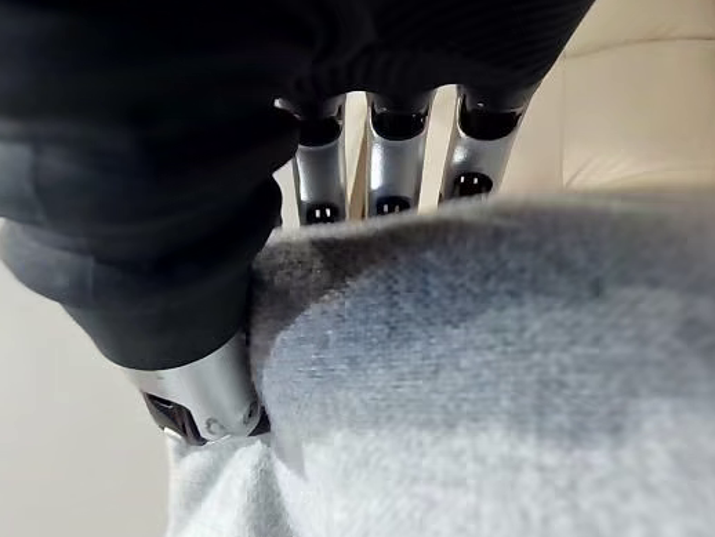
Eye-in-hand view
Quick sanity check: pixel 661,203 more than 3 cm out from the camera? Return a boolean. true
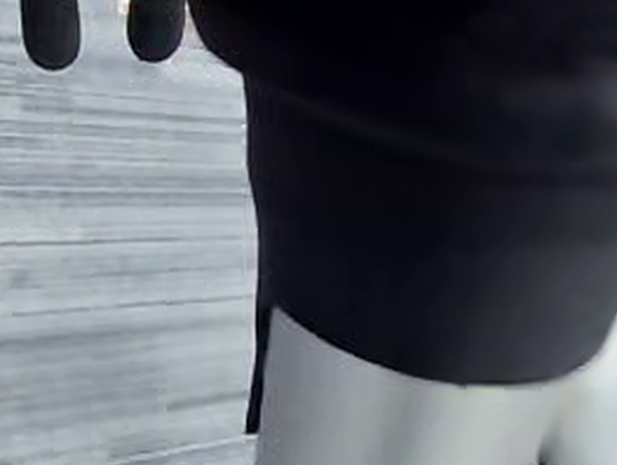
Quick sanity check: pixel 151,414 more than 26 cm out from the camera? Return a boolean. true
